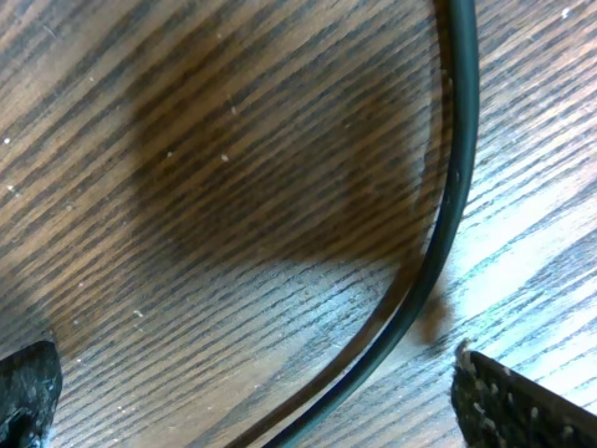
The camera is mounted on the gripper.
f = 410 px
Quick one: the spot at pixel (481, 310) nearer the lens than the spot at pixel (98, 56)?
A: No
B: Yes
A
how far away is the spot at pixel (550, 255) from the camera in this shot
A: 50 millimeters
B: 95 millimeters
B
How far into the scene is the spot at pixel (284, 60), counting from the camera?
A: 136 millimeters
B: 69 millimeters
B
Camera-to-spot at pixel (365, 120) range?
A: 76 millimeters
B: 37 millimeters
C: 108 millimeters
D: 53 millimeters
A
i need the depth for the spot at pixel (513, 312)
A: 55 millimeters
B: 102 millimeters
B
